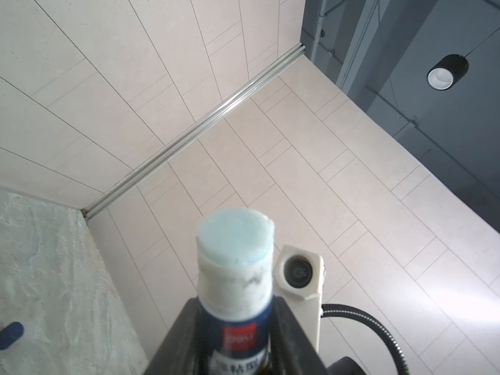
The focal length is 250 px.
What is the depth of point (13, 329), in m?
0.369
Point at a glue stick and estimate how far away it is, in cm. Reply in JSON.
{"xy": [235, 278], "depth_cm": 7.0}
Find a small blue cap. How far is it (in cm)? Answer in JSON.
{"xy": [9, 335], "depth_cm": 36.3}
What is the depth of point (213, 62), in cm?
72.9
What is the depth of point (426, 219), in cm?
72.0
